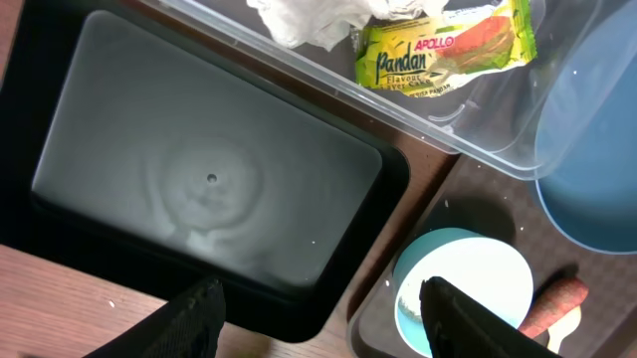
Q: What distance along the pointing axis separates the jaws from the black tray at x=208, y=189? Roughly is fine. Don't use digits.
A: Seventeen centimetres.
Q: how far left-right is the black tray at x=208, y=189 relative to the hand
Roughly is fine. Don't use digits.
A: Nine centimetres left.
